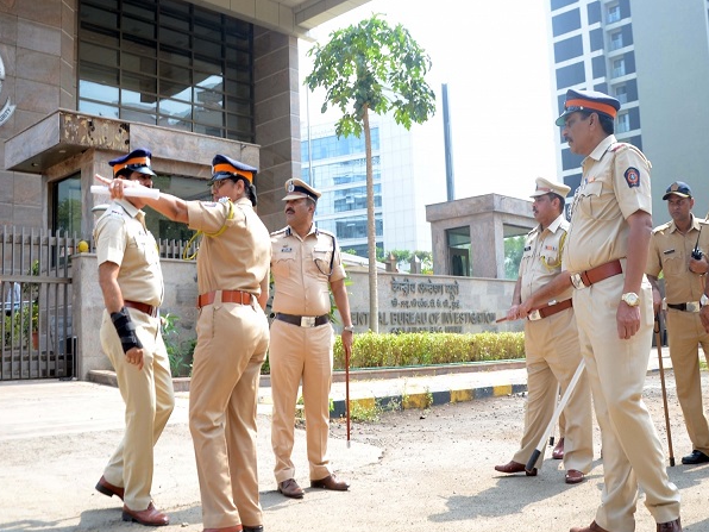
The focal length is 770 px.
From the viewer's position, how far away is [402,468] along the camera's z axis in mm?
6110

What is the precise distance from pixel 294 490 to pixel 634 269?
2.66 m

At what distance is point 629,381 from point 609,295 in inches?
16.8

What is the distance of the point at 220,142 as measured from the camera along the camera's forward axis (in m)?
18.3

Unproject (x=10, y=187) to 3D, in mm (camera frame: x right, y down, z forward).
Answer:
(-8841, -2013, 19537)

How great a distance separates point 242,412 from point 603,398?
6.31 feet

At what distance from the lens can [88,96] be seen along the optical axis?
22565 millimetres

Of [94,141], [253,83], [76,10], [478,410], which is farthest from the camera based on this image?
[253,83]

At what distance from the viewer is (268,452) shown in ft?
22.1

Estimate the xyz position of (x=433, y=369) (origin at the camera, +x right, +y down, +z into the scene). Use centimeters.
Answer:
(139, 182, 1384)

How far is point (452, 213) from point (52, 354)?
579 inches

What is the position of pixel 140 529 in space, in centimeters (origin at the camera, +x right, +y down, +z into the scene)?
(-120, 147, 437)

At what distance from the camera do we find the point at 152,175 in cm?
503

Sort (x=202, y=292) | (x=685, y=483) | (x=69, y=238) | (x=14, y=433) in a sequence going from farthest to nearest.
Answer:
(x=69, y=238) → (x=14, y=433) → (x=685, y=483) → (x=202, y=292)

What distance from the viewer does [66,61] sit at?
21109 millimetres

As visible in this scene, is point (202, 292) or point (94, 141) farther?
point (94, 141)

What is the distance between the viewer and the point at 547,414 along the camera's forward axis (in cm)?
591

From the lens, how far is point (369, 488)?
17.7 ft

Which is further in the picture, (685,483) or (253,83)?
(253,83)

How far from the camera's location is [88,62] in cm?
2271

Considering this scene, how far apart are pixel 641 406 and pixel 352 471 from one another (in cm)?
276

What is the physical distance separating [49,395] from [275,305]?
5.22m

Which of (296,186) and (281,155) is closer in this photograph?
(296,186)
